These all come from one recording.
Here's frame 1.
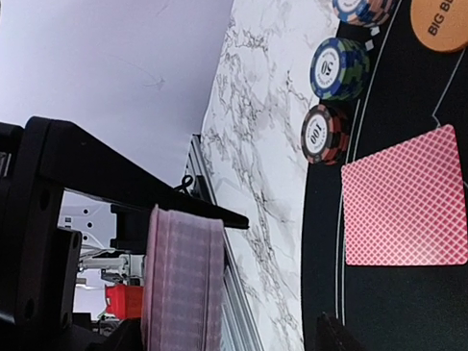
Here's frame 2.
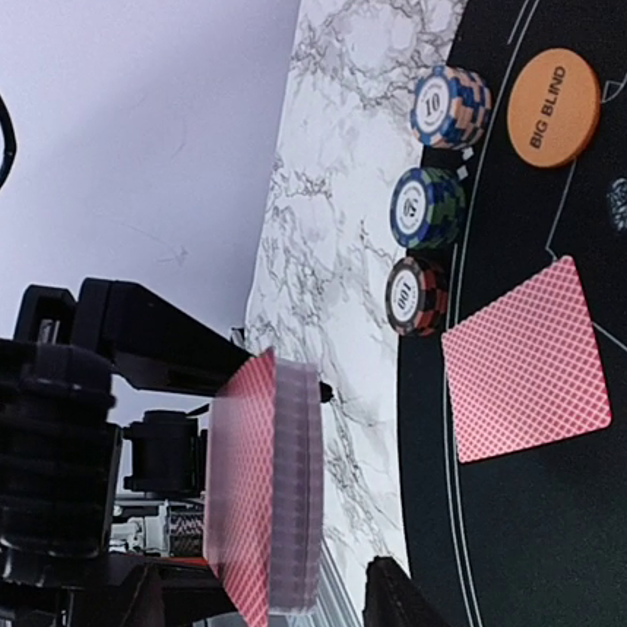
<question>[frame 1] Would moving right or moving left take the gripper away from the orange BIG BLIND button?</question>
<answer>left</answer>
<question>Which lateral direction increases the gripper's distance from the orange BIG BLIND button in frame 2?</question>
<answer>left</answer>
